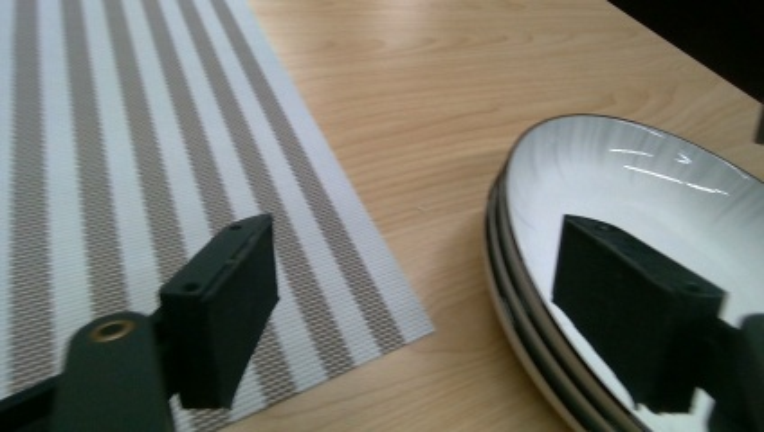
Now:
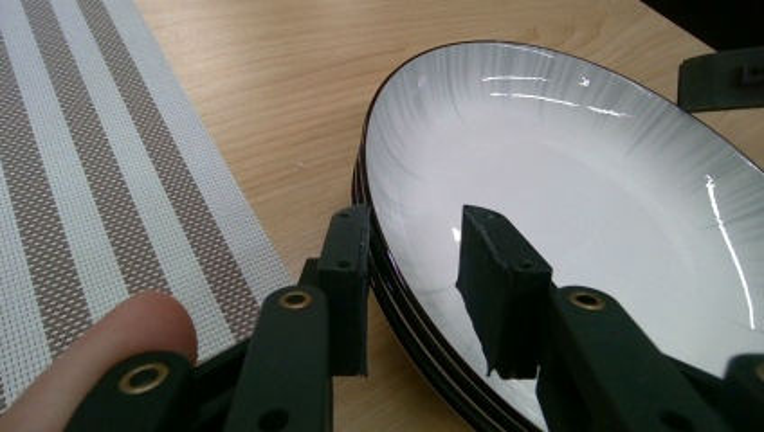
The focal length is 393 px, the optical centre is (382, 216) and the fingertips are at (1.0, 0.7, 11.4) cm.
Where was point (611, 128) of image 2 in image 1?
[698, 200]
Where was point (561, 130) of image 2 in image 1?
[647, 195]
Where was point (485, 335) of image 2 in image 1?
[619, 362]
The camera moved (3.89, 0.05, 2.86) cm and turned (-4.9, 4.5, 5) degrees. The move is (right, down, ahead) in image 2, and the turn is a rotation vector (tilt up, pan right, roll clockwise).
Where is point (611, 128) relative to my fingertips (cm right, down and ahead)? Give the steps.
Match in image 1: (698, 200)
Lens distortion: small
With the camera's turn undone = (698, 200) rotated by (4.9, -4.5, -5) degrees = (649, 143)
Shift in x = 649 - 611 = 38 px
Pixels from centre = 649 - 382 = 267 px
Depth = (focal length * move right - pixels from centre * move ahead) / shift = (393 * 3.89 - 267 * 2.86) / 38 = (1528.77 - 763.62) / 38 = 765.15 / 38 = 20.1 cm
Right of the camera = (x - centre x) * depth / focal length = (611 - 382) * 20.1 / 393 = 11.7 cm
Down from the camera = (y - centre y) * depth / focal length = (128 - 216) * 20.1 / 393 = -4.5 cm
From the fingertips = (right, down, depth) - fingertips = (11.7, -4.5, 20.1) - (1.0, 0.7, 11.4) = (10.7, -5.2, 8.7) cm
Would closing now pinch that exact spot? no
